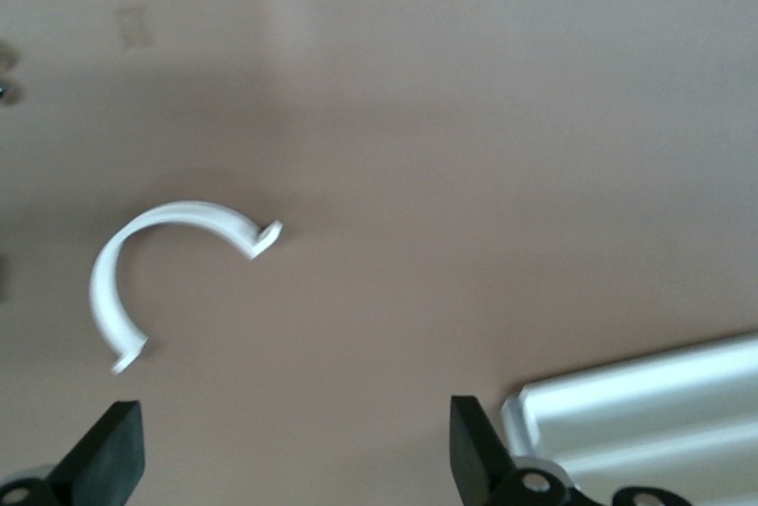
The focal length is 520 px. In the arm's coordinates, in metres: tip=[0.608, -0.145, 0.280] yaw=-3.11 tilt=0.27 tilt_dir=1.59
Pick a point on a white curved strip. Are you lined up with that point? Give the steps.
White curved strip: at (160, 213)
Where the gripper would land: (319, 166)
Gap right in the image ~ -0.135 m
Gap up in the image ~ -0.036 m
Image right, in the arm's axes = (cos(yaw), sin(yaw)) = (cos(-3.11), sin(-3.11)) = (-1.000, -0.032)
Image up, in the arm's axes = (-sin(yaw), cos(yaw)) = (0.032, -1.000)
Move = gap right * image right + gap up * image up = -0.135 * (-1.000, -0.032) + (-0.036) * (0.032, -1.000) = (0.134, 0.040) m
New position = tip + move = (0.608, -0.145) + (0.134, 0.040) = (0.742, -0.105) m
Length of the move = sqrt(0.134**2 + 0.040**2) = 0.140 m
Lined up (within 0.02 m)? 0.140 >= 0.02, so no
